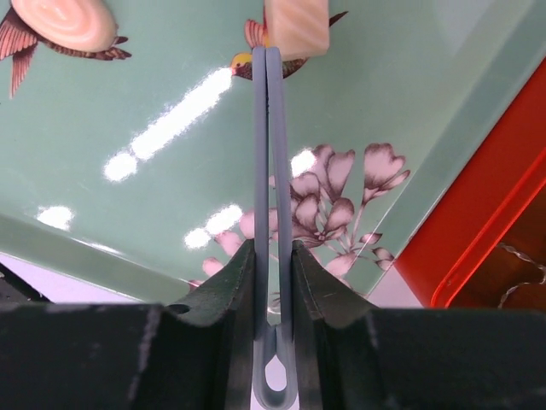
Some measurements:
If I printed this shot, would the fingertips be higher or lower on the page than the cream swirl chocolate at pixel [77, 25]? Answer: Lower.
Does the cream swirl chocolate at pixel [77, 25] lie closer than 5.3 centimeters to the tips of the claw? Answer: No.
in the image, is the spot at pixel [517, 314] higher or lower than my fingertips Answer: Lower.
